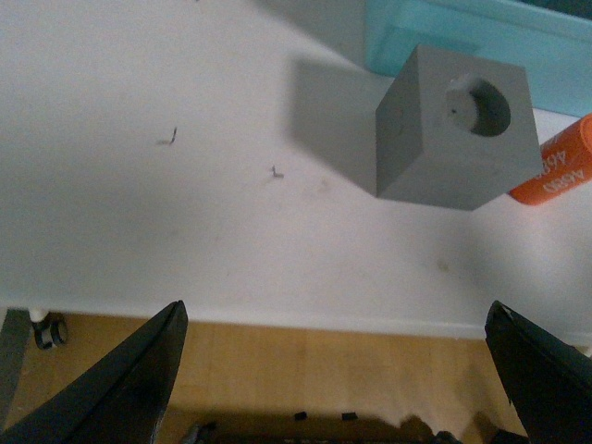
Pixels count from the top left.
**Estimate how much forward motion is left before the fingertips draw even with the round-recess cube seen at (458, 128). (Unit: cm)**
17.1

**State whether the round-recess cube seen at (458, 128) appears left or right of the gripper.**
right

